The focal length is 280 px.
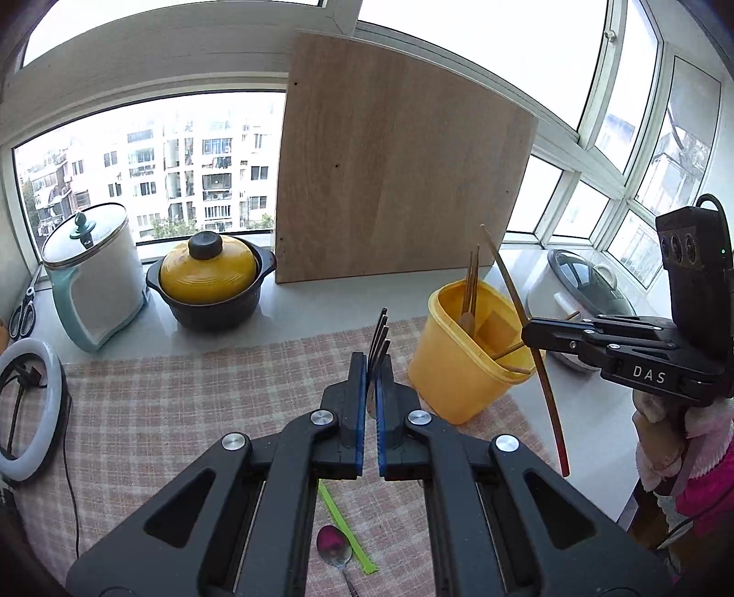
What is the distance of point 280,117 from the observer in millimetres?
410

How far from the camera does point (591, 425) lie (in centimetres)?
36.1

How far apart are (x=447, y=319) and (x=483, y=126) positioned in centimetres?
41.6

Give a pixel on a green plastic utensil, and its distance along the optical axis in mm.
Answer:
(347, 528), 215 mm

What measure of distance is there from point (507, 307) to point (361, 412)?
31.5cm

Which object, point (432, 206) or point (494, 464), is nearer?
point (494, 464)

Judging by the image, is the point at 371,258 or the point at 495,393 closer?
the point at 495,393

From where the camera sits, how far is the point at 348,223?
47.2 centimetres

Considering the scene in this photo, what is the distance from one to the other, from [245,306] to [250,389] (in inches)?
4.55

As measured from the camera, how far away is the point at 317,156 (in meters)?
0.383

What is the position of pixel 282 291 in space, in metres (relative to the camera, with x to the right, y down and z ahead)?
(-0.147, 0.001, 0.470)

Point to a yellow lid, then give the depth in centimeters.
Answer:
[209,285], 32.0 centimeters

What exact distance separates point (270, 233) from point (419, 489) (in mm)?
520

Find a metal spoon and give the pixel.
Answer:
(337, 549)

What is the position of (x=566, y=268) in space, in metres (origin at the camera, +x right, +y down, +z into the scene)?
(0.424, -0.047, 0.497)

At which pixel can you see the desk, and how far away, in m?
(592,413), 0.382 m

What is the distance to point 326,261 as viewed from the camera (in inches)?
19.56

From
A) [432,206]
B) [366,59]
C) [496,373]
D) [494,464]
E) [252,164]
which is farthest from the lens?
[432,206]

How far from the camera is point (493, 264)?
720mm

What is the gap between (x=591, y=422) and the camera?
14.37 inches

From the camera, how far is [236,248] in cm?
37.6

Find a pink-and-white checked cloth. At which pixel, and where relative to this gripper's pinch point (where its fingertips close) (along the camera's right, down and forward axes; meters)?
(184, 413), offset (-0.223, 0.114, 0.134)
